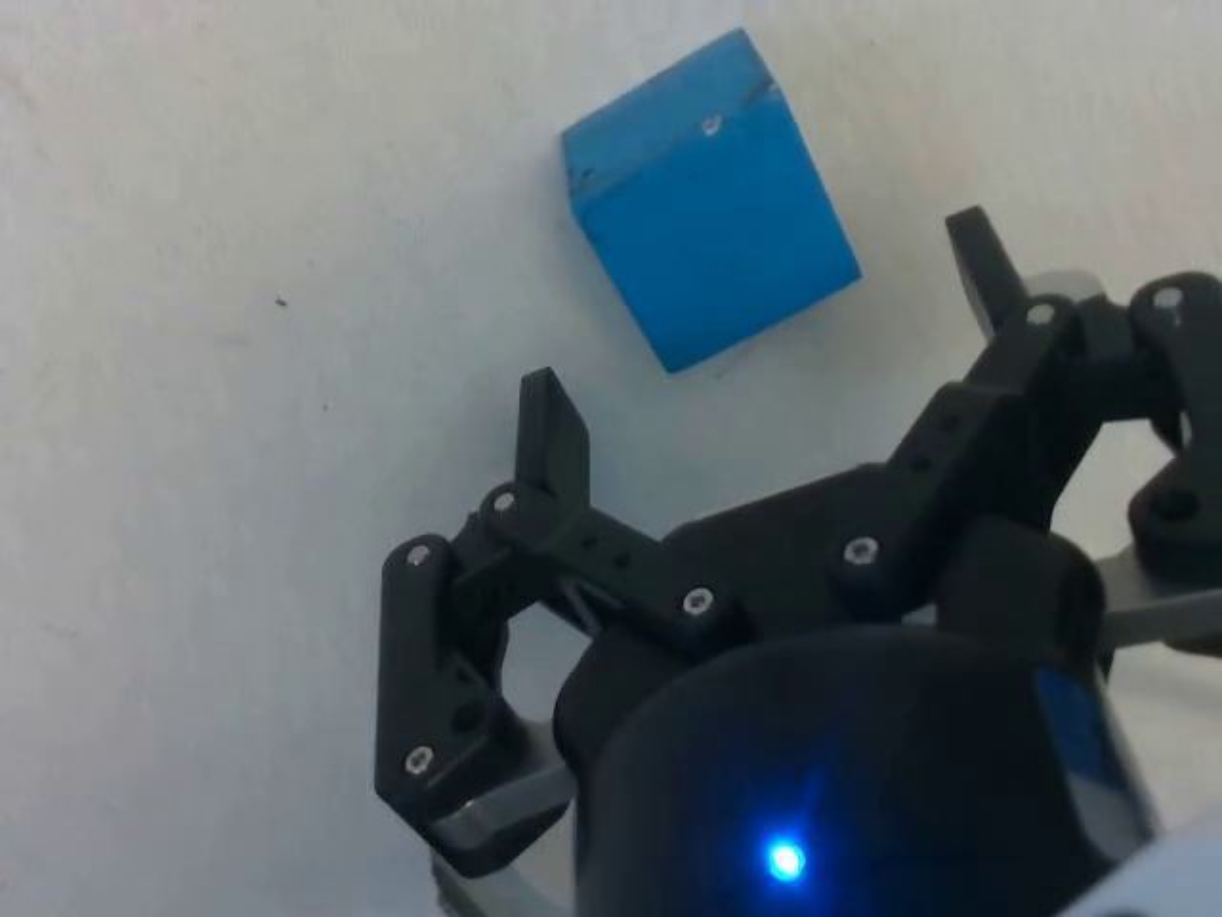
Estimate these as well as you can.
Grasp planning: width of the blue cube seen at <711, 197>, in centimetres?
4.9 cm

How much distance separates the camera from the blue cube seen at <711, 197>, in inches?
9.8 in

